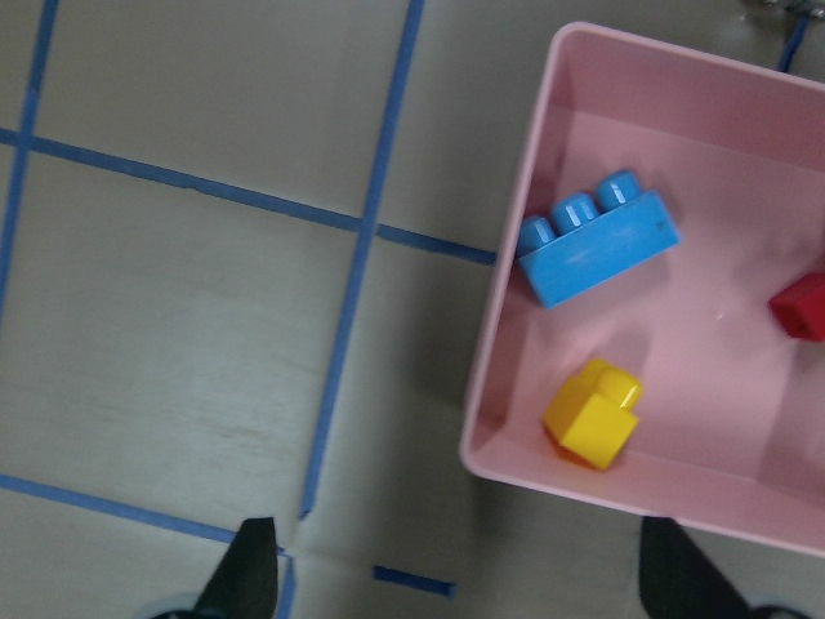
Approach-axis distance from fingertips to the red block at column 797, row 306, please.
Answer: 23.6 cm
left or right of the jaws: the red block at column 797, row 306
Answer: right
